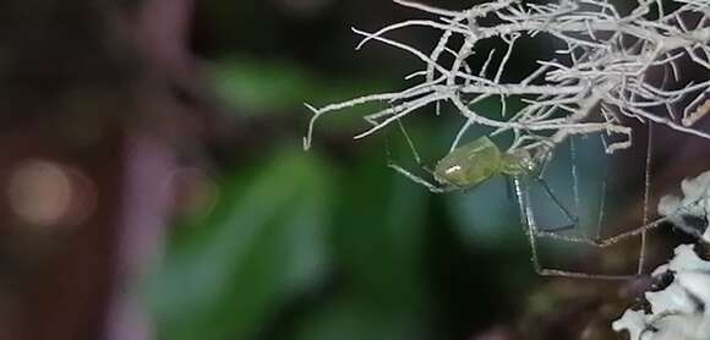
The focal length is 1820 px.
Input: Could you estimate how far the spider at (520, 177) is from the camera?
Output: Roughly 9.8 cm.
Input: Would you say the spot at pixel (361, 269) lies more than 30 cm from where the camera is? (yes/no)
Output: No
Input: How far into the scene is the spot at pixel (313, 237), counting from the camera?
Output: 14.1 cm from the camera.
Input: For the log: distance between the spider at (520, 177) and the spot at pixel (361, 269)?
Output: Looks like 4.0 cm.
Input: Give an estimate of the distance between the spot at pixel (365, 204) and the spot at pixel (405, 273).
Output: It's about 0.6 cm.
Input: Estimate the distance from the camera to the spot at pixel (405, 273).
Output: Maybe 13.7 cm.
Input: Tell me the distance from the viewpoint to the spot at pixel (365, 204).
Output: I'd say 13.7 cm.
